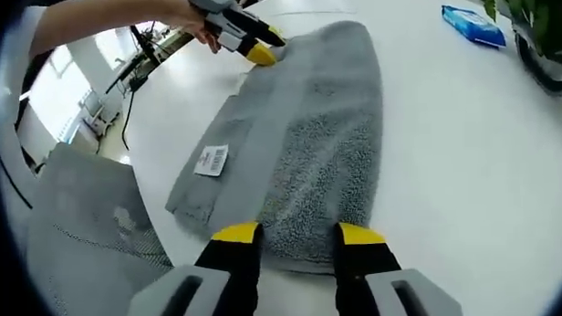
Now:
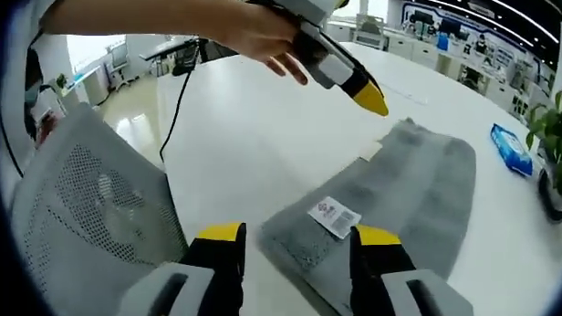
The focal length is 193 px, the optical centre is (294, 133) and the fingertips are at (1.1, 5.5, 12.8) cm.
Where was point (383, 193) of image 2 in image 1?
[260, 112]
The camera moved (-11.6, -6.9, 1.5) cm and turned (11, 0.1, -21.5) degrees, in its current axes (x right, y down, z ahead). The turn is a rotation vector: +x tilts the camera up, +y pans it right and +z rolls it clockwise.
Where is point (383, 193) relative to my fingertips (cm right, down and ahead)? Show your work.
Same point in image 1: (260, 112)
Lens distortion: too large to triangulate
Estimated depth ≈ 19.0 cm
Right of the camera ≈ 9.9 cm
Down from the camera ≈ 6.6 cm
Offset = (right, down, depth) - fingertips = (9.9, 6.6, 19.0) - (1.1, 5.5, 12.8) = (8.8, 1.1, 6.2) cm
Between the fingers? no
